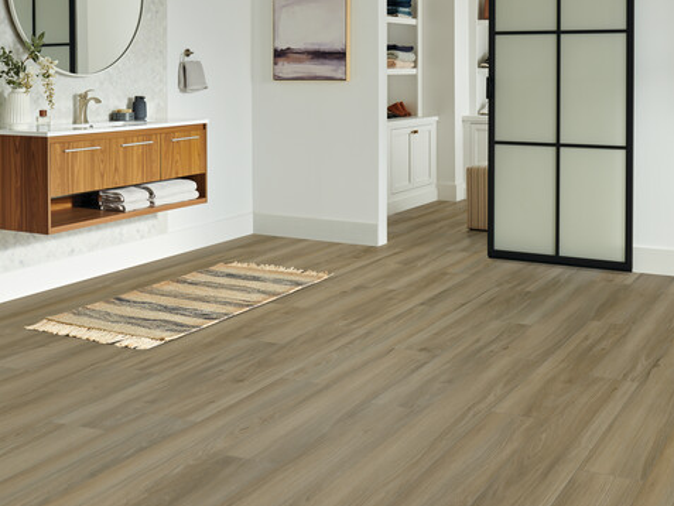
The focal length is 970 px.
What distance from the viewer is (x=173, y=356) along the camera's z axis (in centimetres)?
417

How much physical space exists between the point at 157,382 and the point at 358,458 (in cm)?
111

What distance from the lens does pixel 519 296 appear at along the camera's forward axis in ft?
16.9

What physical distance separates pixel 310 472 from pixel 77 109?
3.22 meters

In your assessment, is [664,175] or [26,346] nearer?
[26,346]

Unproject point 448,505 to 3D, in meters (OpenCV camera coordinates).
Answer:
(0.31, 0.70, 2.70)

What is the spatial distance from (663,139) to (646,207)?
0.41 m

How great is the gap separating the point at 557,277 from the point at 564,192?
0.57 m

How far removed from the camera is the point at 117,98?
5813mm

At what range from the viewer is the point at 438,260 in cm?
613

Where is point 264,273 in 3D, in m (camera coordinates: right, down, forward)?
(-0.42, 0.12, 5.72)

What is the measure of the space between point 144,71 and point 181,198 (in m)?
0.87

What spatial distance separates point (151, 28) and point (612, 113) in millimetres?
2858

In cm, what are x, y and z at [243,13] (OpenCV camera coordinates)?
(-66, -170, 685)

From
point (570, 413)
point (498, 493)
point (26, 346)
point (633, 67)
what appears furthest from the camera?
point (633, 67)

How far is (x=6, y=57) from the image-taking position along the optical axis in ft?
16.4

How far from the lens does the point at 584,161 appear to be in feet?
18.7

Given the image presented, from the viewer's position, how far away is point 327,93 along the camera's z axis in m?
6.72

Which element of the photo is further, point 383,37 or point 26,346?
point 383,37

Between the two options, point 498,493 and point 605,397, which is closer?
point 498,493

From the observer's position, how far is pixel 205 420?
341cm

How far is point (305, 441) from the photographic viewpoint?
3194 millimetres

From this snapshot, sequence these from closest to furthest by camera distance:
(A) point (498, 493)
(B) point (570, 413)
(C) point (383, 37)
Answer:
(A) point (498, 493) → (B) point (570, 413) → (C) point (383, 37)
